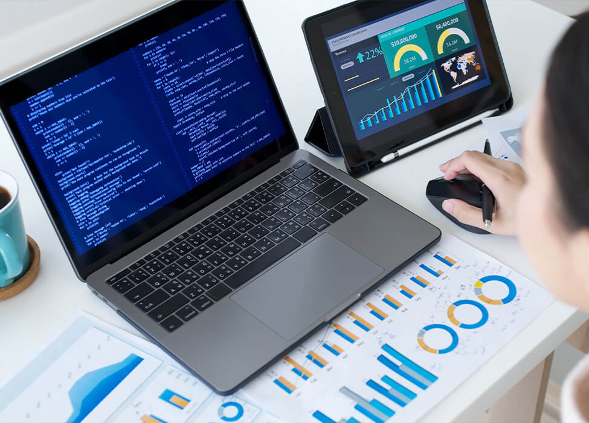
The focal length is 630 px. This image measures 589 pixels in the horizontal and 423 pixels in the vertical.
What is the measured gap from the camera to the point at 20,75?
73cm

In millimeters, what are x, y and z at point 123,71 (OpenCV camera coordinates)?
(-221, -181, 817)

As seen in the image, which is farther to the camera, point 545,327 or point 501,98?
point 501,98

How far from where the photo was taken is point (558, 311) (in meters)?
0.76

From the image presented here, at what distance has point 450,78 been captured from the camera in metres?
1.00

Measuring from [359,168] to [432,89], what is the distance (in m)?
0.17

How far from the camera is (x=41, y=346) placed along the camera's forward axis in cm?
78

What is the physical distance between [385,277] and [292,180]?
223mm

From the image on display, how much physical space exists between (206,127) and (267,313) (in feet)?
0.96

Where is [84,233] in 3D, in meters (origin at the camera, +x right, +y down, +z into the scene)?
(-0.27, 0.03, 0.81)

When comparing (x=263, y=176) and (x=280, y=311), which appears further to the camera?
(x=263, y=176)

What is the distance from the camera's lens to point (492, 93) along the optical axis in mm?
1045

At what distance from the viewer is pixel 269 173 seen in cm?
95

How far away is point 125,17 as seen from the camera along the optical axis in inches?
39.9

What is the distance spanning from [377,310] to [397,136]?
32 centimetres

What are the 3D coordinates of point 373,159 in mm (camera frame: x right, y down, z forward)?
(121, -79, 967)

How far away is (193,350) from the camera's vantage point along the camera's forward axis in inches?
28.5

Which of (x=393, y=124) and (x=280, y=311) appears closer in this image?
(x=280, y=311)

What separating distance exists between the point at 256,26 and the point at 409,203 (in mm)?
590

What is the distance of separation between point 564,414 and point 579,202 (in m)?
0.22

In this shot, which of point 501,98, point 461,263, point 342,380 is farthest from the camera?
point 501,98

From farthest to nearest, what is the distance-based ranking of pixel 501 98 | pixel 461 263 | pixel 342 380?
pixel 501 98, pixel 461 263, pixel 342 380

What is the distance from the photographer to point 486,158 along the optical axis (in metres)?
0.89
